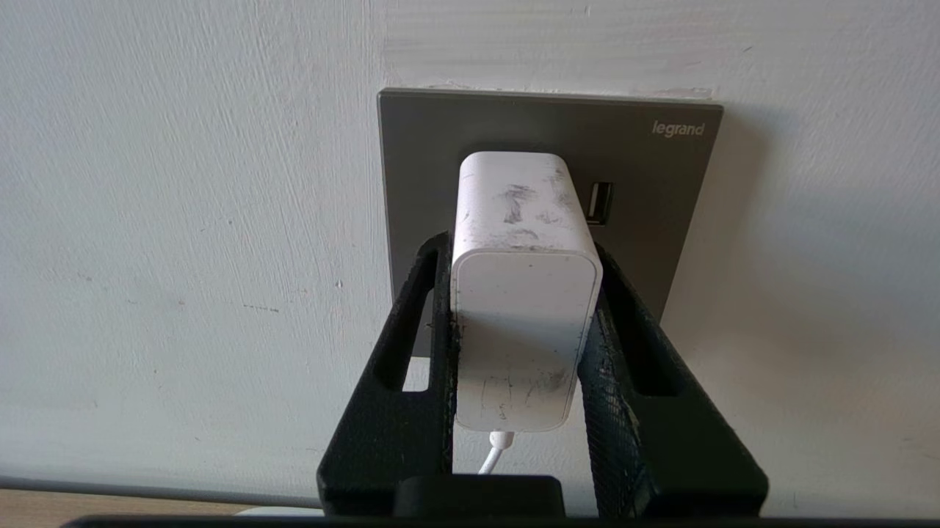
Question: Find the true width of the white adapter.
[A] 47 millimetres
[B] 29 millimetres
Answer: B

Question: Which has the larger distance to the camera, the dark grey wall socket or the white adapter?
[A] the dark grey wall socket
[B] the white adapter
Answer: A

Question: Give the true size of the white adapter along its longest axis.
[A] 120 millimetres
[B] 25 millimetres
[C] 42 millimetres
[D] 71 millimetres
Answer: D

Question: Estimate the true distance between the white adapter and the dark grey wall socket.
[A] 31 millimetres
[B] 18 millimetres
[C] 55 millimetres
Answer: C

